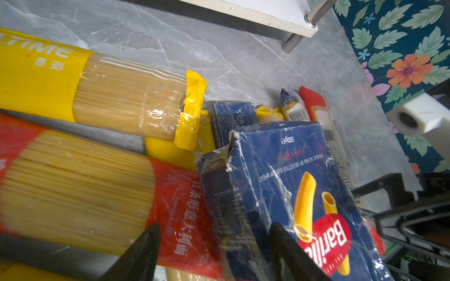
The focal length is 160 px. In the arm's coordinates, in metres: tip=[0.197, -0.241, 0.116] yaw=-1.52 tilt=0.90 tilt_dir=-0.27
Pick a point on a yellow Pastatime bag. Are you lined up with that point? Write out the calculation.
Yellow Pastatime bag: pixel (41, 65)
Where the gripper would land if lowered vertically: (191, 225)
Error right in the picture ~ -0.146 m
Error up in the picture ~ 0.129 m
Picture right, in the arm's axes = (cos(yaw), sin(yaw)) = (cos(-1.52), sin(-1.52)) = (0.051, -0.999)
Picture up, in the arm's axes = (-sin(yaw), cos(yaw)) = (0.999, 0.051)
Move = error right * picture right + error up * picture up = -0.146 * (0.051, -0.999) + 0.129 * (0.999, 0.051) = (0.121, 0.152) m
Goal = tip + move = (0.197, -0.241) + (0.121, 0.152) = (0.318, -0.089) m
Distance to move = sqrt(0.121**2 + 0.152**2) = 0.194 m
Lined up (within 0.02 m)? 0.194 >= 0.02, so no
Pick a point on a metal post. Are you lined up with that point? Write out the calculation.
Metal post: pixel (289, 42)
Where the gripper would land if lowered vertically: (191, 225)
Error right in the picture ~ 0.211 m
Error up in the picture ~ 0.336 m
Picture right, in the arm's axes = (cos(yaw), sin(yaw)) = (cos(-1.52), sin(-1.52)) = (0.051, -0.999)
Picture up, in the arm's axes = (-sin(yaw), cos(yaw)) = (0.999, 0.051)
Move = error right * picture right + error up * picture up = 0.211 * (0.051, -0.999) + 0.336 * (0.999, 0.051) = (0.346, -0.194) m
Goal = tip + move = (0.197, -0.241) + (0.346, -0.194) = (0.543, -0.435) m
Distance to move = sqrt(0.346**2 + (-0.194)**2) = 0.397 m
Lined up (within 0.02 m)? 0.397 >= 0.02, so no
